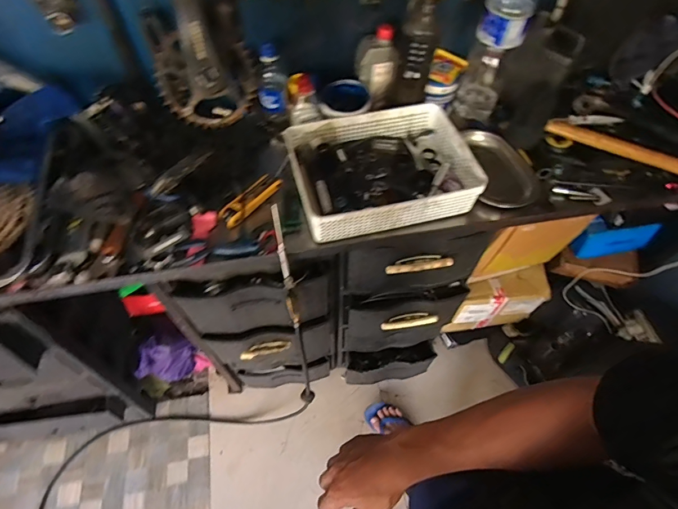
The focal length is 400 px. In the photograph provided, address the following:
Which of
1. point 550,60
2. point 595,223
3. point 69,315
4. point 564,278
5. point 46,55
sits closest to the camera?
point 46,55

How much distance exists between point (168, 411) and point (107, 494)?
0.28 m

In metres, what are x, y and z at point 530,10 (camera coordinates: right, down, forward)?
(0.358, -0.454, 0.740)

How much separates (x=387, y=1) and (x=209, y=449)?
4.445 ft

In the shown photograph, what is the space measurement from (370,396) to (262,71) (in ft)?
3.56

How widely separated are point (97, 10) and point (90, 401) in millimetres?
1006

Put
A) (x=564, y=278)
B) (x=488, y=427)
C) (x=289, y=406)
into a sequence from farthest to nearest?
(x=289, y=406)
(x=564, y=278)
(x=488, y=427)

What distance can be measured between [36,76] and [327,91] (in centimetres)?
55.5

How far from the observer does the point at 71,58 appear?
730mm

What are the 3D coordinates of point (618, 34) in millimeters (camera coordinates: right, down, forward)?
(594, -467, 843)

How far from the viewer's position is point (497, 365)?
1425 millimetres

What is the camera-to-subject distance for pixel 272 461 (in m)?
1.29

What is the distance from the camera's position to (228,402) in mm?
1371

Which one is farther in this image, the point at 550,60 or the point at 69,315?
the point at 69,315

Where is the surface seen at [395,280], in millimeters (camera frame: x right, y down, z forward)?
(131, 59, 917)

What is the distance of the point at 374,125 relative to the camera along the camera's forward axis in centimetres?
82.8

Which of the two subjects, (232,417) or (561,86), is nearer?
(561,86)

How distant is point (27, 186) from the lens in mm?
659

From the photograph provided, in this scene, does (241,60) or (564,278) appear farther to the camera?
(564,278)

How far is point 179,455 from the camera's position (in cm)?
129.8

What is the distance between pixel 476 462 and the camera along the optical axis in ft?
1.37

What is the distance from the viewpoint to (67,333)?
939mm

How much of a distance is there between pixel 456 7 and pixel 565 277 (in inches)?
31.71
